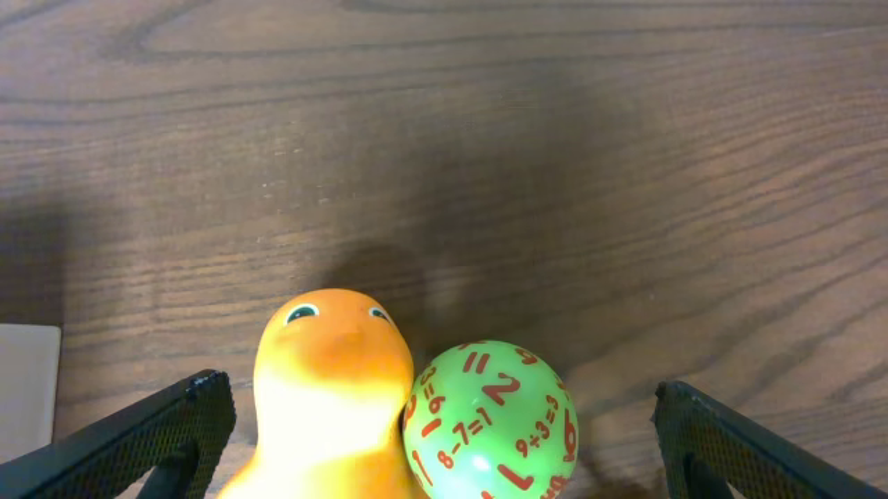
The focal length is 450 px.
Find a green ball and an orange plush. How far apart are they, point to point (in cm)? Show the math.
Green ball: pixel (491, 437), depth ~ 14.4 cm
Orange plush: pixel (335, 365), depth ~ 15.2 cm
Gap across the image ~ 5.6 cm
Depth gap = 15.2 - 14.4 = 0.8 cm
Straight-line distance = sqrt(gap across the image**2 + depth gap**2) = sqrt(5.6**2 + 0.8**2) = 5.7 cm
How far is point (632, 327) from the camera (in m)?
0.216
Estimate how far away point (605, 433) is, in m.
0.205
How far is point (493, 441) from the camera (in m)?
0.144
